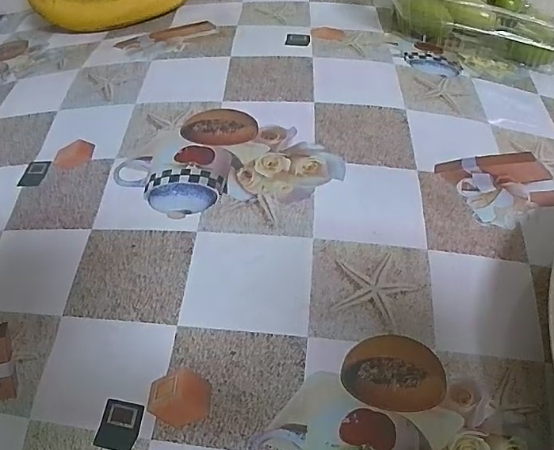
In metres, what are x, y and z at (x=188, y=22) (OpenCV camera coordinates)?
(-0.075, -0.203, 0.449)

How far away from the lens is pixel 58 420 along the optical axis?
0.206 meters

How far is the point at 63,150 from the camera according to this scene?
0.333m

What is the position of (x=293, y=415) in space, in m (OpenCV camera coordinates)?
(0.010, 0.085, 0.210)

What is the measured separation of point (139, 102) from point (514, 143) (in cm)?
28.2

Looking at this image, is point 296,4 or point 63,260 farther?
point 296,4

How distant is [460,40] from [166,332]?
36.5cm

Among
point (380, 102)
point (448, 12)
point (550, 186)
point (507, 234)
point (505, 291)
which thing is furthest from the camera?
point (448, 12)

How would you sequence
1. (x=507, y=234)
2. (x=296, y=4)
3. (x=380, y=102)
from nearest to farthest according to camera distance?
1. (x=507, y=234)
2. (x=380, y=102)
3. (x=296, y=4)

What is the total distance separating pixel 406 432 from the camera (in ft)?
0.671

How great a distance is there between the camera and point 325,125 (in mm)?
336

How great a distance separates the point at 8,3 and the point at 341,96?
465mm

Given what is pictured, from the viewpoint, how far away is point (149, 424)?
206 mm

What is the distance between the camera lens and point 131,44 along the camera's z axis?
0.423 meters

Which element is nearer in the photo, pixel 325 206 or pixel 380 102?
pixel 325 206

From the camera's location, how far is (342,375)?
22.4 centimetres

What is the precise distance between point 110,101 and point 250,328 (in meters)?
0.230

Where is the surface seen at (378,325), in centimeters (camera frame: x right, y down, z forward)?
(5.2, 4.8, 24.1)

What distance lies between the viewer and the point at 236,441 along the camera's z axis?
201mm

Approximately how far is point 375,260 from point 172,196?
0.127m

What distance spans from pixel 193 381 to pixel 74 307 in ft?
0.271

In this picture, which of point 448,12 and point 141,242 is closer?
point 141,242

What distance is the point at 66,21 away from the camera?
44.2cm
